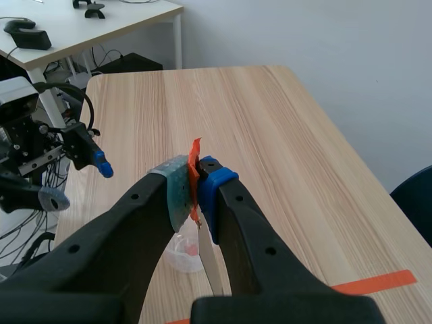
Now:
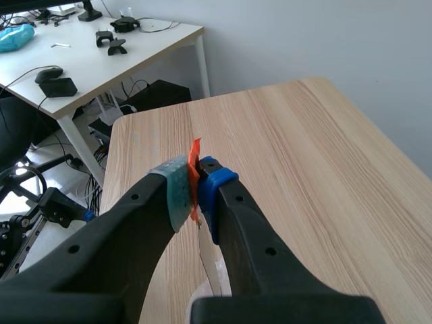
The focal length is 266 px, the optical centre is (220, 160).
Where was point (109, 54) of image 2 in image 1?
[86, 16]
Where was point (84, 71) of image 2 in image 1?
[58, 29]
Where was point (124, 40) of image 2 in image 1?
[103, 5]
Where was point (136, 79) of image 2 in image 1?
[108, 50]
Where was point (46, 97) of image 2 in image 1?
[16, 47]
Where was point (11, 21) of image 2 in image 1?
out of view
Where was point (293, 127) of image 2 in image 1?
[255, 102]
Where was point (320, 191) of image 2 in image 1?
[271, 153]
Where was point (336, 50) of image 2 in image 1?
[300, 45]
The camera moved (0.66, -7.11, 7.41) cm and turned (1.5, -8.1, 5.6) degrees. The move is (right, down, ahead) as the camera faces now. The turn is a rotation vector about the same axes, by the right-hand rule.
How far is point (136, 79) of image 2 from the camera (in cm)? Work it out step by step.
Same point in image 1: (108, 50)
Lens distortion: small
With the camera's turn undone = (108, 50) rotated by (-1.5, 8.1, -5.6) degrees = (142, 72)
Parallax in y = 72 - 79 = -7 px, too small to triangulate
Estimated depth ≈ 147.7 cm
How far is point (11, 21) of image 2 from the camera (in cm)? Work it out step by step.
Same point in image 1: out of view, so can't triangulate
Estimated depth ≈ 145.0 cm
